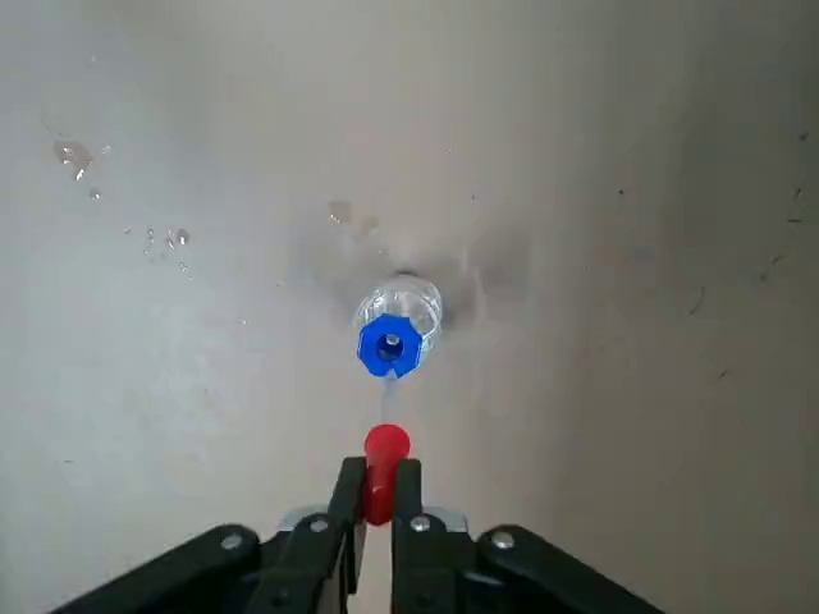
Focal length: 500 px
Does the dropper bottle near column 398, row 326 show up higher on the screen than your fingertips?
Yep.
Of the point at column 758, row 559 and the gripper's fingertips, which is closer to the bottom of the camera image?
The point at column 758, row 559.
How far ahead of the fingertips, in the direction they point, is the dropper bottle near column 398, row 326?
121 mm.
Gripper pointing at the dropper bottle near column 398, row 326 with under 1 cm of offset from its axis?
Nope.
